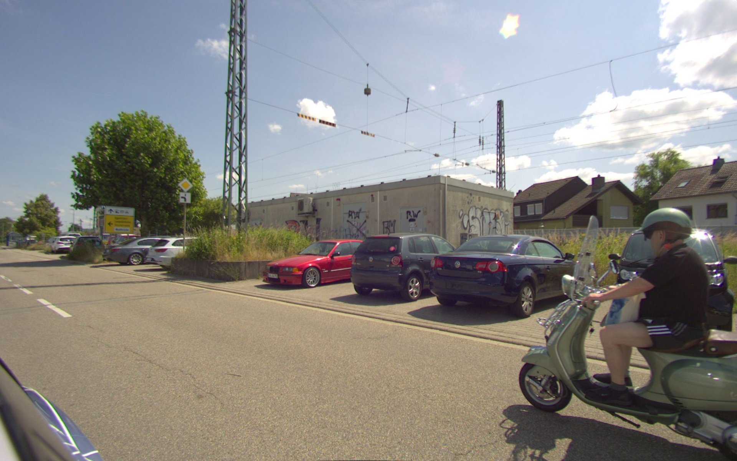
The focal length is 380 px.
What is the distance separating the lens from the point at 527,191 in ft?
143

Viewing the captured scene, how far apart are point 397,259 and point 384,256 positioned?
0.91 ft

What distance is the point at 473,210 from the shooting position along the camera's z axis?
51.2 ft

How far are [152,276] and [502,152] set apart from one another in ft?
85.3

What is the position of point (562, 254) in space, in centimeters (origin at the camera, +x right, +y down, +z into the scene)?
(418, 50, 799)

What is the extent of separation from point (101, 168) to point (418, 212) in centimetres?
1890

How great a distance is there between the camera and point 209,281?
1250 cm

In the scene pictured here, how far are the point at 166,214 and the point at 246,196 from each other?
39.5 feet

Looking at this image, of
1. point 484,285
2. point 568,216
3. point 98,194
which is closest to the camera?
point 484,285

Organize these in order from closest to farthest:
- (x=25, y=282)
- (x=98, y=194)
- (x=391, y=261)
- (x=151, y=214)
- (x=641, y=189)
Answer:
(x=391, y=261)
(x=25, y=282)
(x=98, y=194)
(x=151, y=214)
(x=641, y=189)

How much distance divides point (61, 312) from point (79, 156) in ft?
60.0

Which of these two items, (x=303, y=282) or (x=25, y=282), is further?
(x=25, y=282)

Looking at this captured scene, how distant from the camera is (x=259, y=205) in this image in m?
23.1

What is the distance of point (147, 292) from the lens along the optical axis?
419 inches

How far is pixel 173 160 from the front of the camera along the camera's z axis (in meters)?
23.4

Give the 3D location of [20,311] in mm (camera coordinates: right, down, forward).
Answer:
(-6989, 1638, 7818)

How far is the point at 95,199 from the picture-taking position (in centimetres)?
2212

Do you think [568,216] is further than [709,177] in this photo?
No

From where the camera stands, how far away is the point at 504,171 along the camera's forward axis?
100.0 ft

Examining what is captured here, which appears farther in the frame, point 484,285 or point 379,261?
point 379,261

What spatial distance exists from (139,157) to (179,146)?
321cm

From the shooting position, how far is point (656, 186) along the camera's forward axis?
49.2 m

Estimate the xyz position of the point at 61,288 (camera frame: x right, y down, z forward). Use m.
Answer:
(-9.09, 1.74, 11.56)
